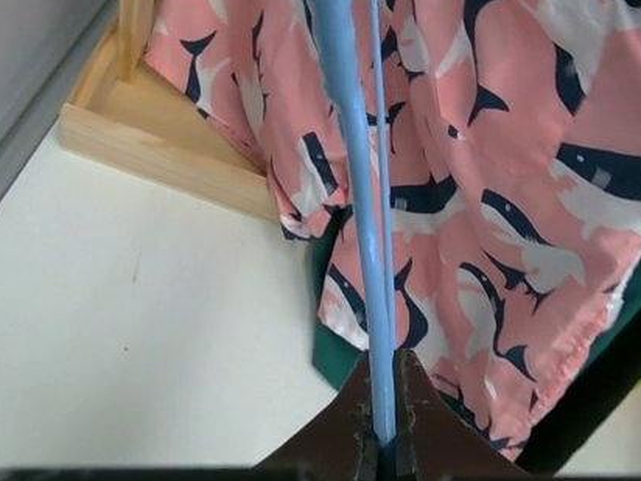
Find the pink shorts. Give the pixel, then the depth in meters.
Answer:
(546,115), 0.378 meters

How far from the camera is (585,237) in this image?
36.7cm

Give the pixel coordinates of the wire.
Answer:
(366, 193)

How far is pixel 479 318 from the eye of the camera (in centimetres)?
50.8

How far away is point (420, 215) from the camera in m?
0.554

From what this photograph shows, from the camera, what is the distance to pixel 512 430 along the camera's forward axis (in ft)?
1.613

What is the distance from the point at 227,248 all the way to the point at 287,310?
0.086 m

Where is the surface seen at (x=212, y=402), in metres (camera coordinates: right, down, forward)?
(-0.097, 0.146, 0.546)

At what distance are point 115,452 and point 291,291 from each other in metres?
0.219

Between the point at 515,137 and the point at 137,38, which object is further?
the point at 137,38

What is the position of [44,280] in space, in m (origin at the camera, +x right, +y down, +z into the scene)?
(-0.239, 0.036, 0.553)

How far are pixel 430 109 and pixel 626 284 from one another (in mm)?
196

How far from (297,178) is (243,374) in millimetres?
189

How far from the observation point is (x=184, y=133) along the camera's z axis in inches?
25.69

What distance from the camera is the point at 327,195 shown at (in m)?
0.546

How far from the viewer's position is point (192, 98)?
671 mm

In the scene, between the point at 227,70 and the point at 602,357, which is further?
the point at 227,70

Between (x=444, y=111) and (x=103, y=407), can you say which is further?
(x=103, y=407)

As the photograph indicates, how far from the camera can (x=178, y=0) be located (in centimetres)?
63.9
